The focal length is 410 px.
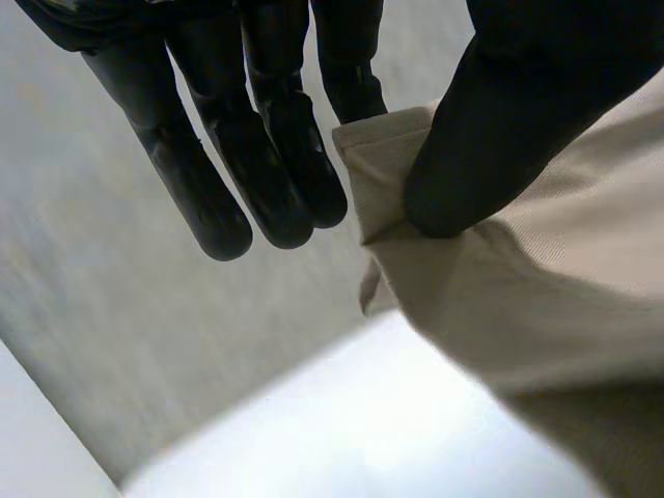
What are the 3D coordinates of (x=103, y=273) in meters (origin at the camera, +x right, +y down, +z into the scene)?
(-0.363, 0.033, 0.639)

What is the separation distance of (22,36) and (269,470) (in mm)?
699

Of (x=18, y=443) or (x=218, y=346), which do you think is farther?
(x=218, y=346)

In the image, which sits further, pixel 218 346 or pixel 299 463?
pixel 218 346

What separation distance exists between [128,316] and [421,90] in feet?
2.13

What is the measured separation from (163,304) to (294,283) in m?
0.22

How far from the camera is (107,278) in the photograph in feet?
2.10

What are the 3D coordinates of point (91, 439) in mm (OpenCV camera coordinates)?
(-392, 304, 656)

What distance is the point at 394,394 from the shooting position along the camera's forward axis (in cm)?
58.7

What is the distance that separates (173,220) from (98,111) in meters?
0.20

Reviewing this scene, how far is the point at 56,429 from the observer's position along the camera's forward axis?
24.15 inches

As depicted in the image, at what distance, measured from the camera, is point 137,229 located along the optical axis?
646 mm

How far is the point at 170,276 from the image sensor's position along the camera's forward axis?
26.26 inches

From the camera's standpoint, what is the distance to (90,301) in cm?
63.8

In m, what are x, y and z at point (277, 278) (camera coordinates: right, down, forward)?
(-0.097, 0.046, 0.716)

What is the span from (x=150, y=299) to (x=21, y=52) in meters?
0.40

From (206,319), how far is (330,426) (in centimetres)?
27.6

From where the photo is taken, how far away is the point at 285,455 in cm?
54.9

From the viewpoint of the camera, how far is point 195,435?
70.2cm

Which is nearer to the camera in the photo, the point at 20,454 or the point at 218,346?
the point at 20,454

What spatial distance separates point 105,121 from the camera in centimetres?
61.8
